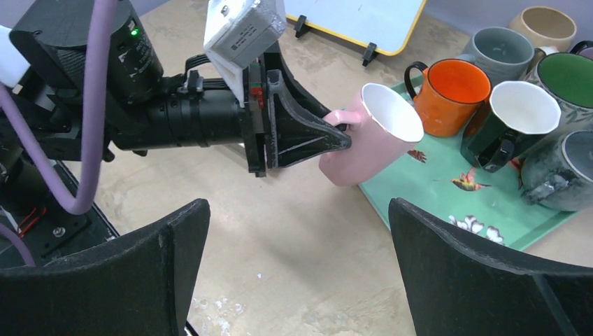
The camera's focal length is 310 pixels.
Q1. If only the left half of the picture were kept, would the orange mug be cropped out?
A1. yes

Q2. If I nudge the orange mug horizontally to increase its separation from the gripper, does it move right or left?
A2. right

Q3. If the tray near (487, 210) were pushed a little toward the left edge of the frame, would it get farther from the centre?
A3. no

